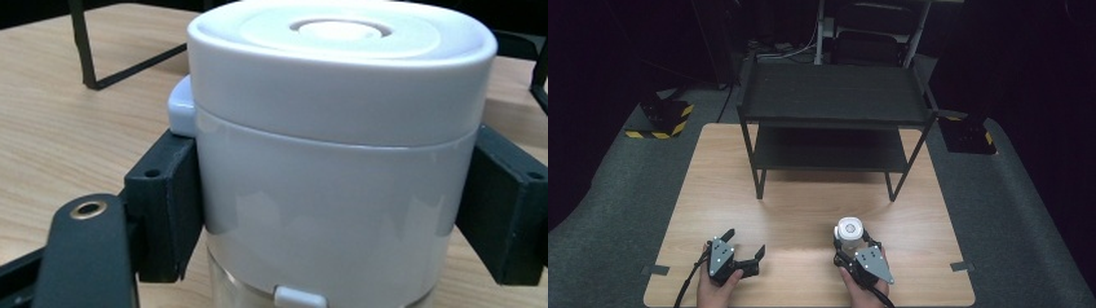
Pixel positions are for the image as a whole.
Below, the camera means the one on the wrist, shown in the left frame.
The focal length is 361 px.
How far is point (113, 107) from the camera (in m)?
0.33
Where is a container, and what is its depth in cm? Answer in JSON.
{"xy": [341, 151], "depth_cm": 6.0}
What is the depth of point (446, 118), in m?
0.06
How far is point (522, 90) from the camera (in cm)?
43.3
